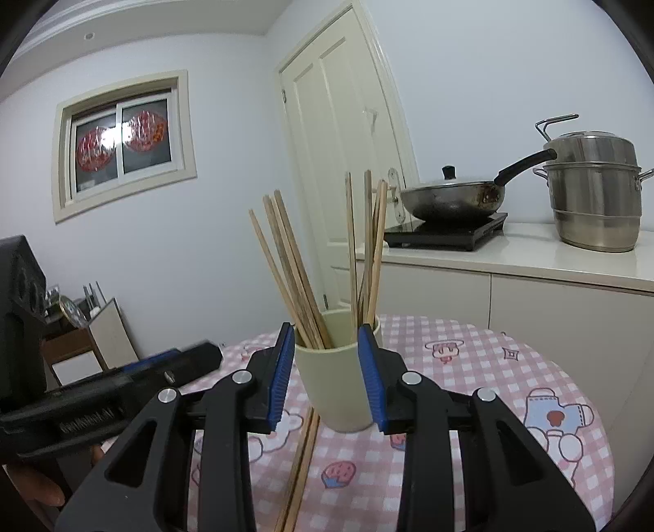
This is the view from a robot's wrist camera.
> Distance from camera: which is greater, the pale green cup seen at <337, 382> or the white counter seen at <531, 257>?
white counter
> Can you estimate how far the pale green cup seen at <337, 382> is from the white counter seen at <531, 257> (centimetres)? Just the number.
41.9
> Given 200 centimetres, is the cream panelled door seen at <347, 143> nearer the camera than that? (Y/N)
Y
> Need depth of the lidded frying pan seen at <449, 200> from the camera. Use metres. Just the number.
0.529
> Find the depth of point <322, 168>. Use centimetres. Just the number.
143.0
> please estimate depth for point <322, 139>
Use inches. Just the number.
53.0
